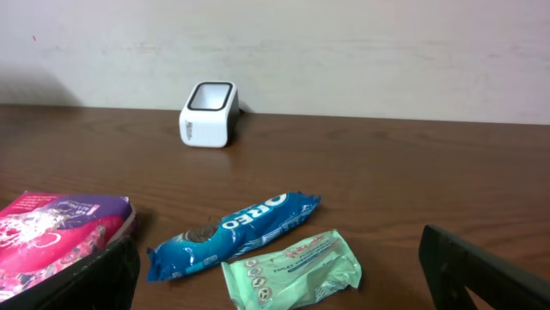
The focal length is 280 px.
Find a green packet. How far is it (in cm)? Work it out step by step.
Location: (281, 280)
Endpoints: (229, 294), (354, 257)
Size in the image = sqrt((354 - 229)^2 + (294 - 257)^2) = 130 px
True size ≈ 11.6 cm
Distance = focal length * true size / size in the image = 280 * 11.6 / 130 = 25.0 cm
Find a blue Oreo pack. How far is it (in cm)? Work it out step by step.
Location: (212, 244)
Endpoints: (150, 268), (319, 201)
Size in the image = sqrt((319 - 150)^2 + (268 - 201)^2) = 182 px
True size ≈ 18.9 cm
Distance = focal length * true size / size in the image = 280 * 18.9 / 182 = 29.1 cm
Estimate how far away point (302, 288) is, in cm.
23.1
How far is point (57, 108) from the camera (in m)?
0.709
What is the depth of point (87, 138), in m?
0.552
